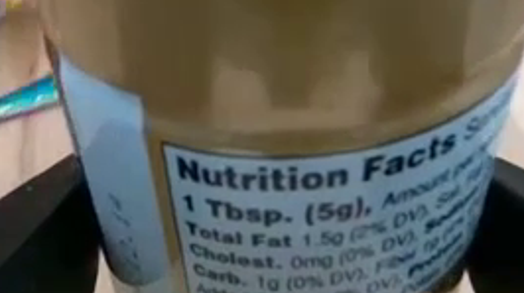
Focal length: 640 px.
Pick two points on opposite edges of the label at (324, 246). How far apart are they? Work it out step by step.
Physical size ≈ 4.6 cm
Edge pixels: (104, 235), (464, 254)
Apparent size = √((464 - 104)² + (254 - 235)²) = 361 px
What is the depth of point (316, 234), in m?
0.07
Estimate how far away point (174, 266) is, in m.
0.07
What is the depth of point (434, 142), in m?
0.06
